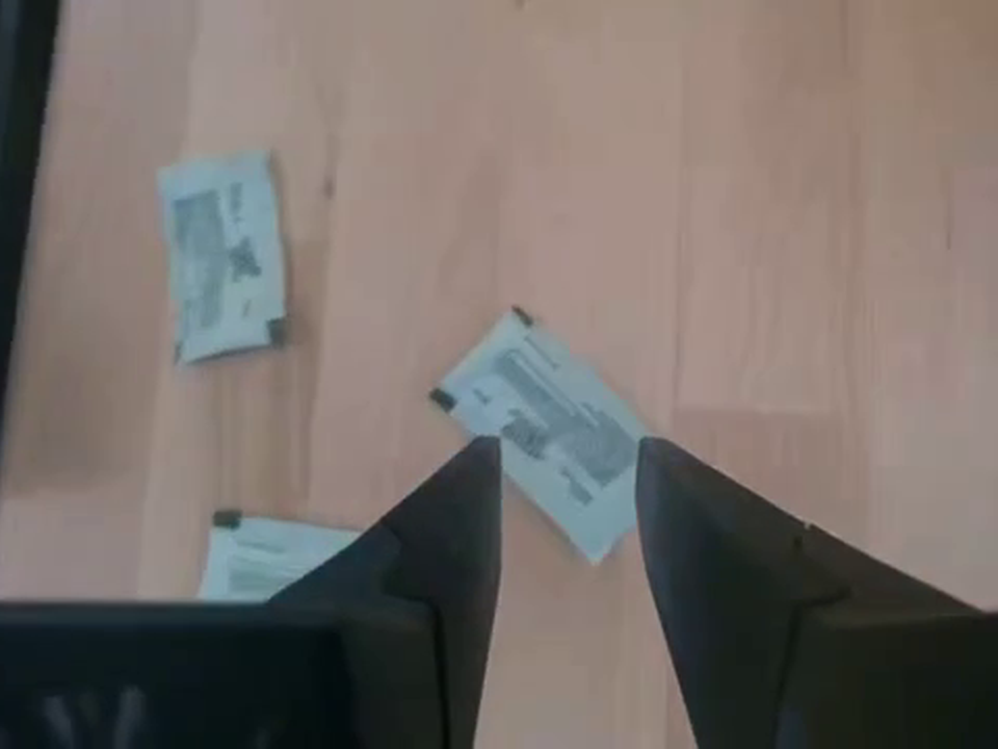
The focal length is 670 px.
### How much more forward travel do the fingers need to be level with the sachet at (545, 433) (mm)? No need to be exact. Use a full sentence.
The fingertips would come level with the sachet at (545, 433) after a forward move of 60 millimetres.

